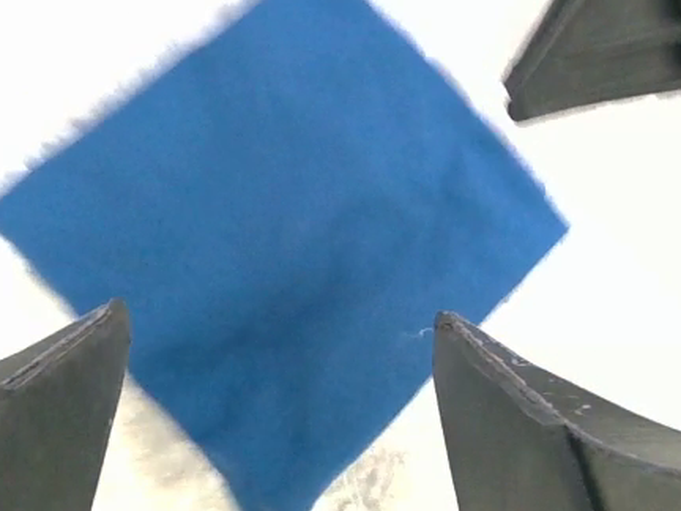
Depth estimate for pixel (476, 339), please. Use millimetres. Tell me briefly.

Measured from the camera, pixel (476, 339) is 122 millimetres away.

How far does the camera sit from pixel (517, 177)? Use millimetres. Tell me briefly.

Relative to the camera, pixel (517, 177) sits at a depth of 383 millimetres.

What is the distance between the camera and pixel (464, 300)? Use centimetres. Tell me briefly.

Pixel (464, 300) is at a depth of 34.6 centimetres.

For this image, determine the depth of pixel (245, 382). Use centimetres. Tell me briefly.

Along the camera's viewing axis, pixel (245, 382) is 29.1 centimetres out.

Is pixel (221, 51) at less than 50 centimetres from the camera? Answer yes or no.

Yes.

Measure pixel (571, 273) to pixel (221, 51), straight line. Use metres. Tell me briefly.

The segment joining pixel (571, 273) and pixel (221, 51) has a length of 0.246 metres.

